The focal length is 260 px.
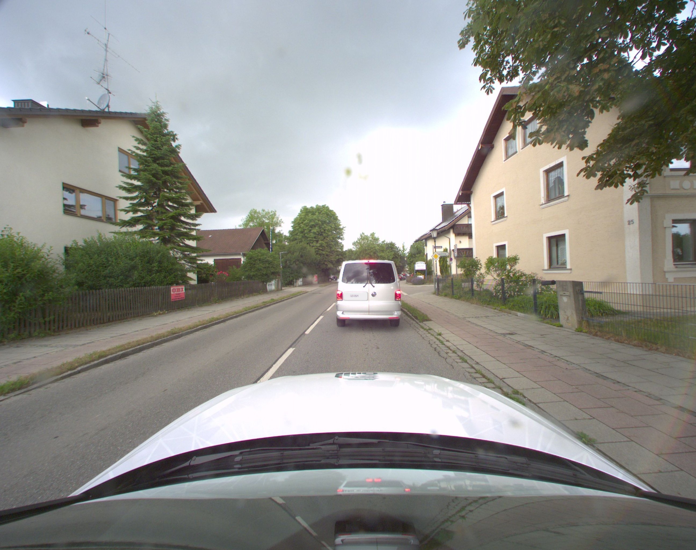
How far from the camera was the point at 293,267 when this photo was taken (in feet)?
108

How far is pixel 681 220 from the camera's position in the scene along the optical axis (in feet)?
25.9

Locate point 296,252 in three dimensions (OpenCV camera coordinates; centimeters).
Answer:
(-716, -258, 3271)

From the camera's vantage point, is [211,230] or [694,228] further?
[211,230]

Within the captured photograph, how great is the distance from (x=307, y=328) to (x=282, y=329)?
26.9 inches

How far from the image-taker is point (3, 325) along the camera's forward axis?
225 inches

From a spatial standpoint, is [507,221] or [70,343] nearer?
[70,343]

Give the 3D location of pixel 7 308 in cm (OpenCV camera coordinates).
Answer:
(-753, 75, 567)

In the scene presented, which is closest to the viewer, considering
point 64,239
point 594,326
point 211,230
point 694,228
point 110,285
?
point 594,326

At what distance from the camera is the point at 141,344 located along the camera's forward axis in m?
5.64

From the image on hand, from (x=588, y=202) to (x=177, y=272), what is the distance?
16.4 metres

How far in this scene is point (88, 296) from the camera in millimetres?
7471

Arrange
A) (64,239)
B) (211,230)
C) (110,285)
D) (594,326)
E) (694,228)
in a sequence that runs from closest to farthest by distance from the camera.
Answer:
(594,326) < (694,228) < (110,285) < (64,239) < (211,230)

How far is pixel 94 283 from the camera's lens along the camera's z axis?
956 cm

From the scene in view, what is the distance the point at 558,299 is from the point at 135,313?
12860mm

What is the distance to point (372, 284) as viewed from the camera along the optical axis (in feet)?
23.4

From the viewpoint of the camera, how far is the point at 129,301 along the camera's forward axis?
8.83m

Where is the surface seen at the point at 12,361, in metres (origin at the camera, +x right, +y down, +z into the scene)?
(-6.08, 1.55, 4.66)

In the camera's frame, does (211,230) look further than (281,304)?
Yes

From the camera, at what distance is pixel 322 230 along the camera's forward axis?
45881 mm

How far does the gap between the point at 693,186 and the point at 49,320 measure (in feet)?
59.8

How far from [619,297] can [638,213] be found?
2.55 metres

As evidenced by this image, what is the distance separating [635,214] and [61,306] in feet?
53.3
